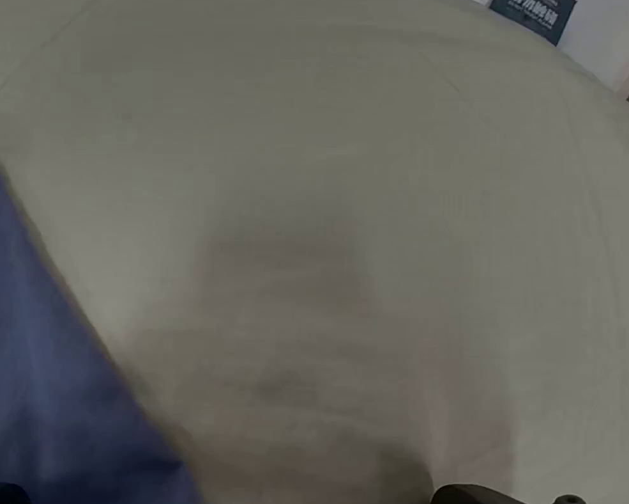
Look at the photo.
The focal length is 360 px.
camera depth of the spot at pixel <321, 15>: 22 cm.
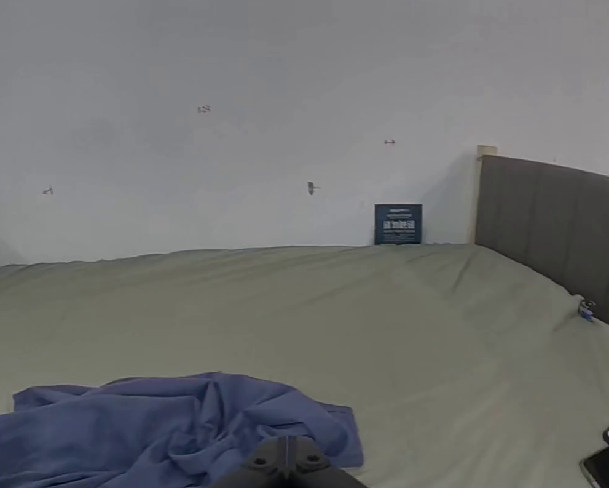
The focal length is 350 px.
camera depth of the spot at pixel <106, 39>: 97 cm.
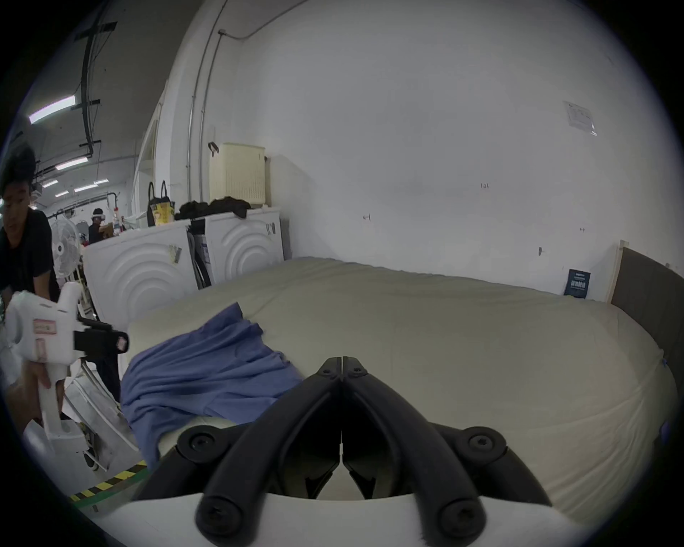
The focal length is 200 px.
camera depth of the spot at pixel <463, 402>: 28 cm.
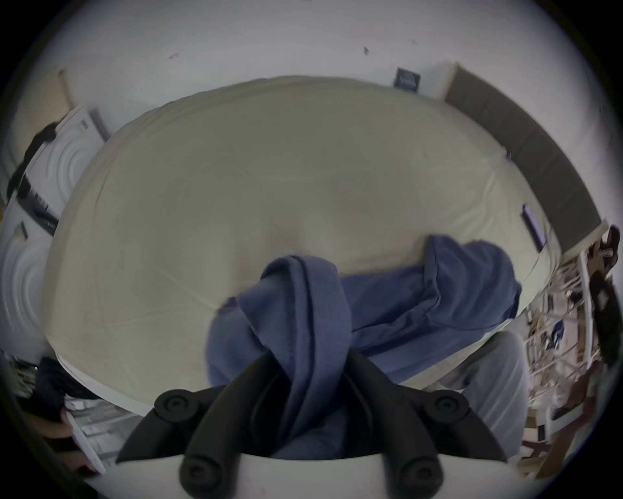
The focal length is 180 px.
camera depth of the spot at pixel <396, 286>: 19 cm.
